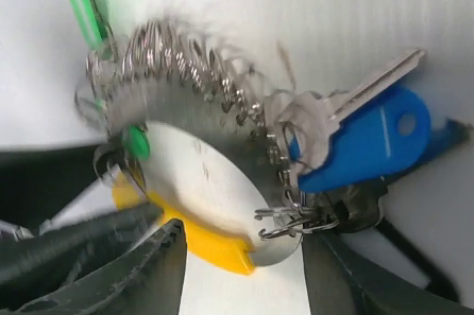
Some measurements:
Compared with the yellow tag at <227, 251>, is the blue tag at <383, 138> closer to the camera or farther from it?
Closer
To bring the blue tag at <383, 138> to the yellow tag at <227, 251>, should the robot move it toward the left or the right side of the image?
Left
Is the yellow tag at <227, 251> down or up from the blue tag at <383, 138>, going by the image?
Down
